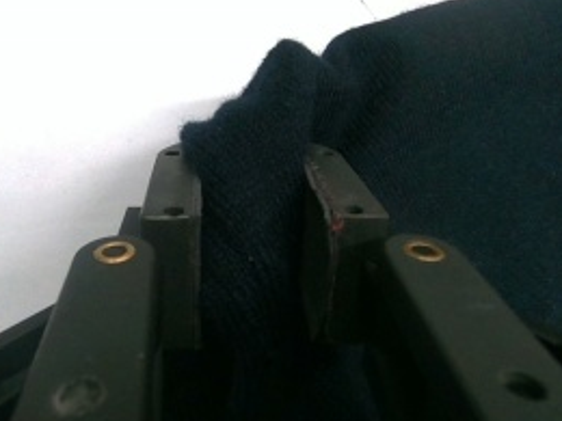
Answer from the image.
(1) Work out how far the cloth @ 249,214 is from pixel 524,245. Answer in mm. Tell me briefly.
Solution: About 67 mm apart.
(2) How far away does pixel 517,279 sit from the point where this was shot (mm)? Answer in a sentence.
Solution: The camera is 110 mm from pixel 517,279.
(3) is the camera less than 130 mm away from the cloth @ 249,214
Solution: Yes.
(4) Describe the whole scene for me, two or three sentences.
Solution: A dark gripper has its two fingers closed around a bunched-up fold of dark navy knitted fabric. The rest of the fabric stretches off to the right. The background is a plain white surface.
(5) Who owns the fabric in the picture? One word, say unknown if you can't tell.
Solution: Unknown
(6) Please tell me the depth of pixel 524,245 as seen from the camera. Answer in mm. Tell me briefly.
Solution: Approximately 115 mm.
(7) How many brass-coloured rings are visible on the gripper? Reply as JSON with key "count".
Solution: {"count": 2}
